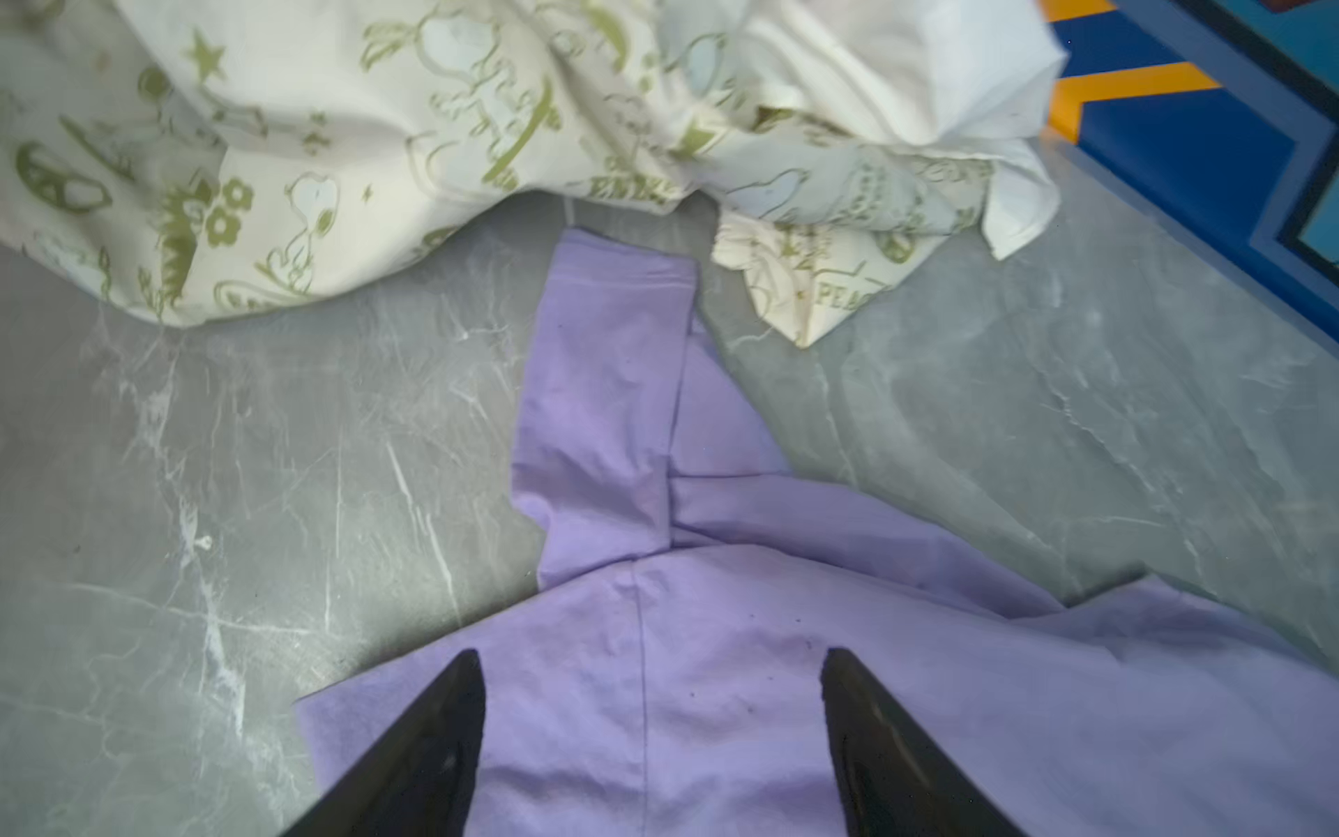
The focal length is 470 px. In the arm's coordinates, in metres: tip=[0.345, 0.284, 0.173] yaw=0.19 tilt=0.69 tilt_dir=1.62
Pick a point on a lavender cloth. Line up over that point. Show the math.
Lavender cloth: at (1127, 713)
Going straight down, the gripper lands at: (620, 585)
Gap right in the picture ≈ 0.246 m
Gap up in the picture ≈ -0.059 m
Picture right, in the arm's axes = (cos(yaw), sin(yaw)) = (cos(0.19), sin(0.19)) = (0.982, 0.189)
Picture up, in the arm's axes = (-sin(yaw), cos(yaw)) = (-0.189, 0.982)
Move = gap right · picture right + gap up · picture up = 0.246 · (0.982, 0.189) + (-0.059) · (-0.189, 0.982) = (0.253, -0.011) m
New position = tip + move = (0.345, 0.284) + (0.253, -0.011) = (0.598, 0.273) m
Distance to move = √(0.253² + (-0.011)²) = 0.253 m
Lined up to begin with (within 0.02 m)? 0.253 ≥ 0.02, so no
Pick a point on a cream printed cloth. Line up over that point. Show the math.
Cream printed cloth: at (429, 114)
Going straight down, the gripper lands at: (620, 585)
Gap right in the picture ≈ -0.072 m
Gap up in the picture ≈ 0.159 m
Picture right, in the arm's axes = (cos(yaw), sin(yaw)) = (cos(0.19), sin(0.19)) = (0.982, 0.189)
Picture up, in the arm's axes = (-sin(yaw), cos(yaw)) = (-0.189, 0.982)
Move = gap right · picture right + gap up · picture up = -0.072 · (0.982, 0.189) + 0.159 · (-0.189, 0.982) = (-0.101, 0.143) m
New position = tip + move = (0.345, 0.284) + (-0.101, 0.143) = (0.244, 0.427) m
Distance to move = √((-0.101)² + 0.143²) = 0.175 m
Lined up to begin with (within 0.02 m)? 0.175 ≥ 0.02, so no
